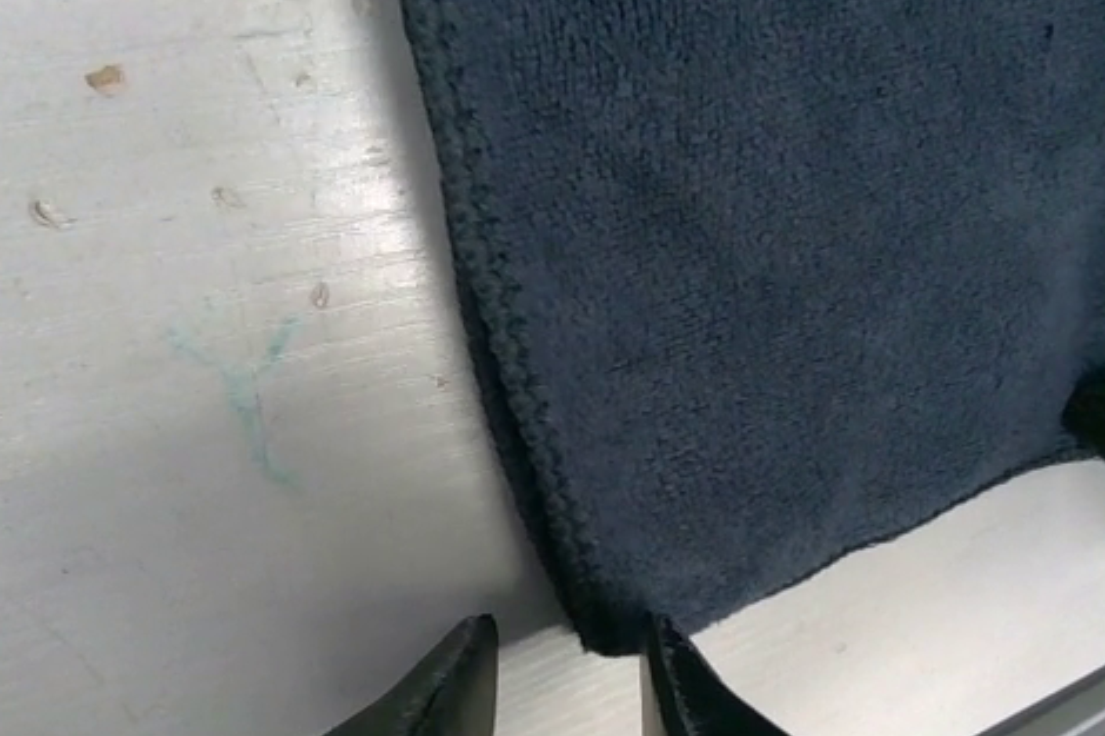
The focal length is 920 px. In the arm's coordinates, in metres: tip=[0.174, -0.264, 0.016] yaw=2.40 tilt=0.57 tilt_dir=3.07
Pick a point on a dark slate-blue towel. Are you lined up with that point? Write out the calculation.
Dark slate-blue towel: at (816, 184)
Going straight down, the gripper lands at: (557, 611)
Error right in the picture ≈ 0.043 m
Error up in the picture ≈ 0.065 m
Picture right, in the arm's axes = (cos(yaw), sin(yaw)) = (cos(2.40), sin(2.40)) = (-0.737, 0.675)
Picture up, in the arm's axes = (-sin(yaw), cos(yaw)) = (-0.675, -0.737)
Move = error right * picture right + error up * picture up = 0.043 * (-0.737, 0.675) + 0.065 * (-0.675, -0.737) = (-0.076, -0.019) m
New position = tip + move = (0.174, -0.264) + (-0.076, -0.019) = (0.098, -0.283) m
Distance to move = sqrt((-0.076)^2 + (-0.019)^2) = 0.078 m
Lined up (within 0.02 m)? 0.078 >= 0.02, so no
